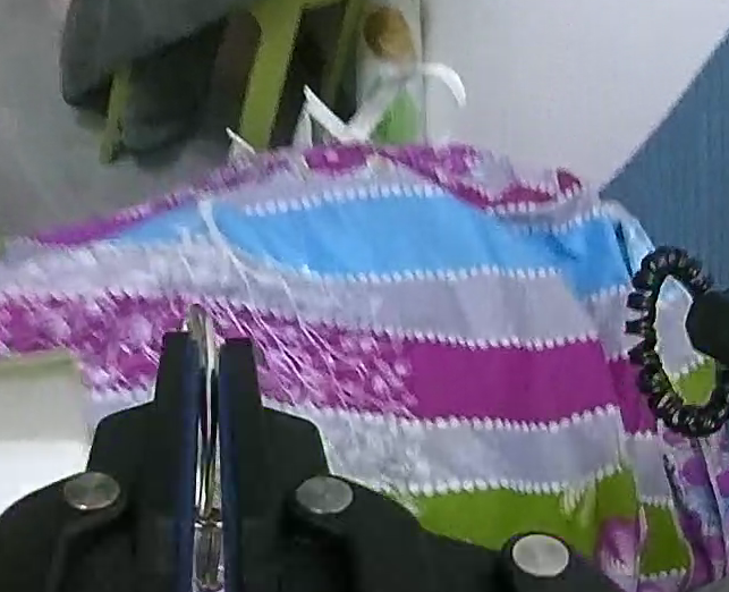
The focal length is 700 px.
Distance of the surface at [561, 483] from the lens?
18.6in
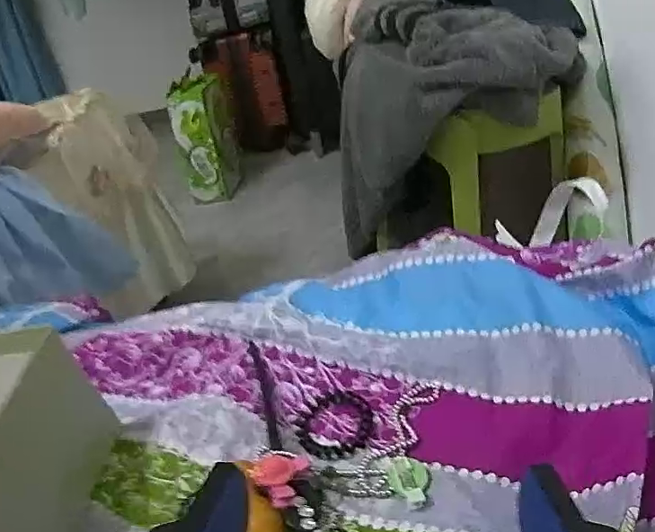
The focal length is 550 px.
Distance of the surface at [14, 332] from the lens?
13.4in
